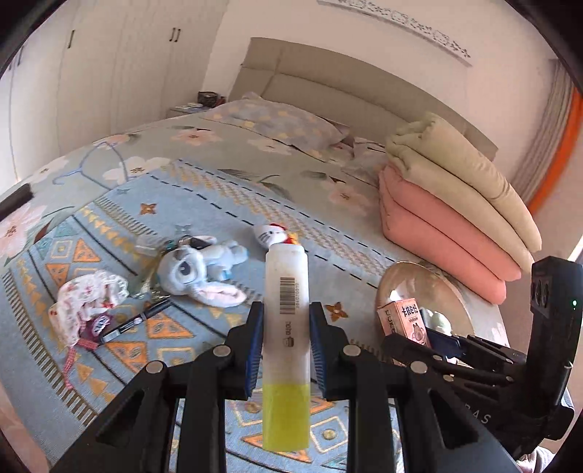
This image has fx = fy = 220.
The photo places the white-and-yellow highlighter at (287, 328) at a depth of 11.2cm.
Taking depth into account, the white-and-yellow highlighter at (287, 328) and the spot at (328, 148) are 109.8cm apart.
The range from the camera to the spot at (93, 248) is 27.3cm.
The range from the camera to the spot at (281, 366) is 10.5cm.
